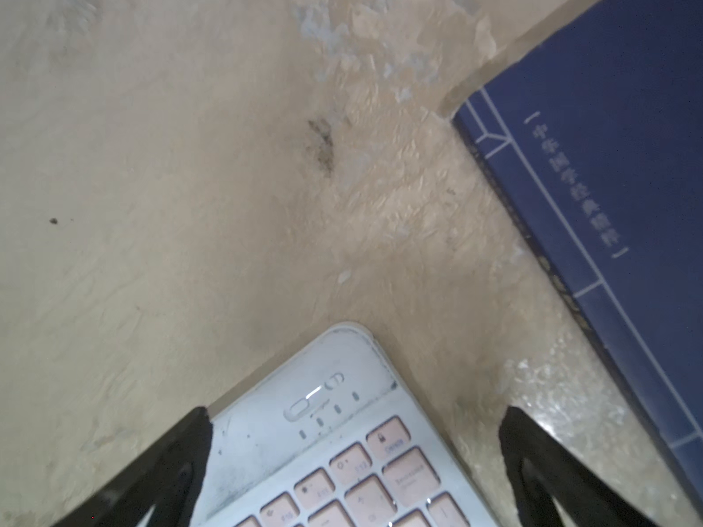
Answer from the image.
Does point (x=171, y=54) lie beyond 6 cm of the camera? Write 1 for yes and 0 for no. 1
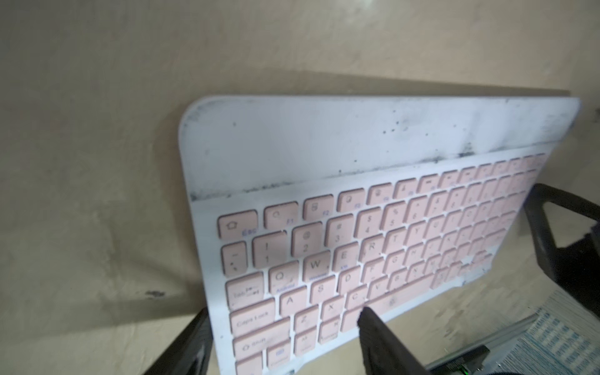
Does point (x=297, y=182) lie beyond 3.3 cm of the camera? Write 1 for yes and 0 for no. 1
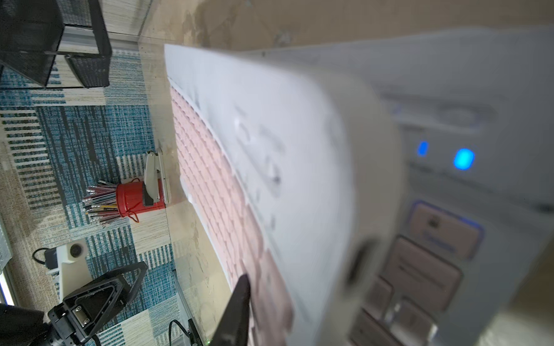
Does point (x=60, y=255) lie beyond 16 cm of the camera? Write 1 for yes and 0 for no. 1
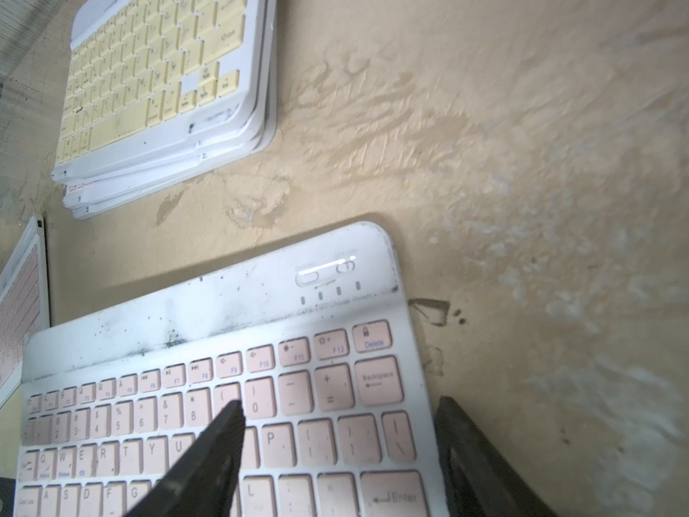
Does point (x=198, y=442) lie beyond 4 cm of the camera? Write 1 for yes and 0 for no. 1
